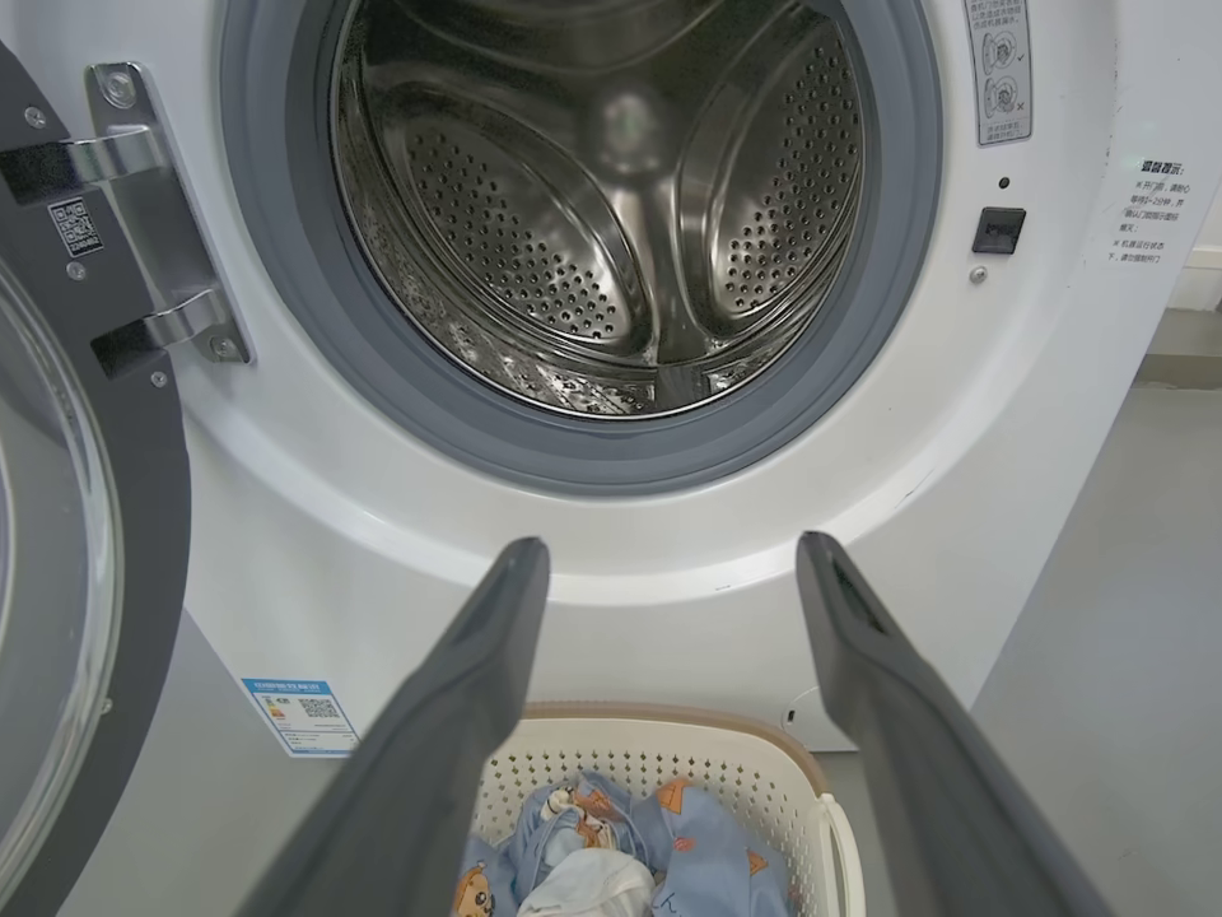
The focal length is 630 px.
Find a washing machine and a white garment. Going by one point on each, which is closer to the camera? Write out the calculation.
Washing machine: at (620, 341), depth ≈ 66.6 cm
White garment: at (620, 883), depth ≈ 38.6 cm
Compare the depths: 38.6 < 66.6
Closer to the camera: white garment
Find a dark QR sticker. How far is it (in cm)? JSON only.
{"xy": [71, 218], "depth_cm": 22.7}
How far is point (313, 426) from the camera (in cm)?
34.3
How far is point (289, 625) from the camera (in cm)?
41.4
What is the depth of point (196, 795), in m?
0.50
